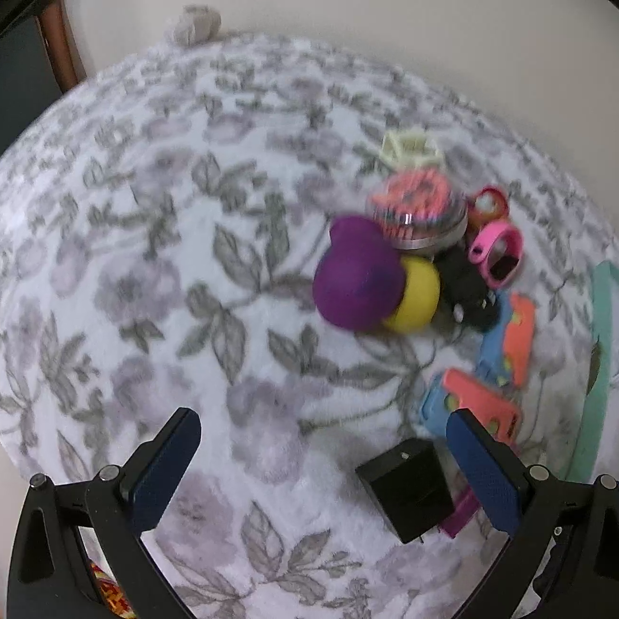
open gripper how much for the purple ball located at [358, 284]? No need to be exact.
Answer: 5 cm
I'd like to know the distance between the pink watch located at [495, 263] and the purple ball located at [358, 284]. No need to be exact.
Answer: 15 cm
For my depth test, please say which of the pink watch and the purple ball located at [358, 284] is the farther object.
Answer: The pink watch
